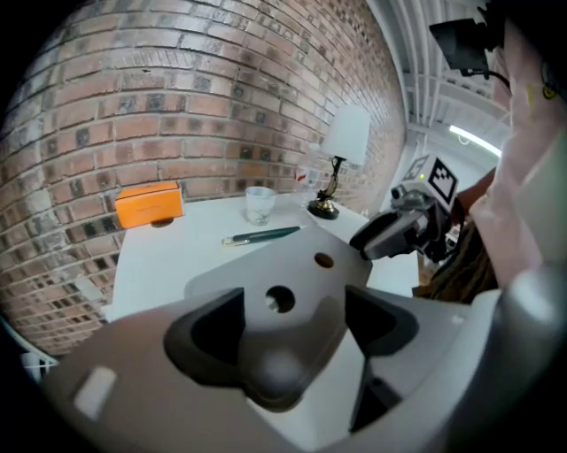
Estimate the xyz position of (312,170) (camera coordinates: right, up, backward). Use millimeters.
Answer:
(68, 162, -374)

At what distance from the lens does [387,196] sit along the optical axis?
111.88 inches

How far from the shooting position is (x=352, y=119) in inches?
12.40

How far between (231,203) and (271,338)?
15.99 inches

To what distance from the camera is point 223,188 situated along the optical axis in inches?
16.63

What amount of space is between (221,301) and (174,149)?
41.5 cm

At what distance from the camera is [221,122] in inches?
12.14

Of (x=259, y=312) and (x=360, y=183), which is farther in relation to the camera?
(x=360, y=183)

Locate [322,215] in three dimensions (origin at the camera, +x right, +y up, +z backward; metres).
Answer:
(0.115, 0.034, -0.460)

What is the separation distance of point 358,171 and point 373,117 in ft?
1.683

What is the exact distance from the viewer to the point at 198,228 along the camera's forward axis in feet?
0.880

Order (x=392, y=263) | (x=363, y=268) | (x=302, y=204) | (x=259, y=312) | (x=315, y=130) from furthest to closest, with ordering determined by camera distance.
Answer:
(x=315, y=130) > (x=302, y=204) > (x=392, y=263) > (x=363, y=268) > (x=259, y=312)

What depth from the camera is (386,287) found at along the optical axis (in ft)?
0.756

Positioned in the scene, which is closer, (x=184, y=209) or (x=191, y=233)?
(x=191, y=233)

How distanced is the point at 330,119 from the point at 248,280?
805mm

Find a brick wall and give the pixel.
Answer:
(178, 89)

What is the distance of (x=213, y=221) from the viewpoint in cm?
30.4

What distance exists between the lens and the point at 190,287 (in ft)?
0.309
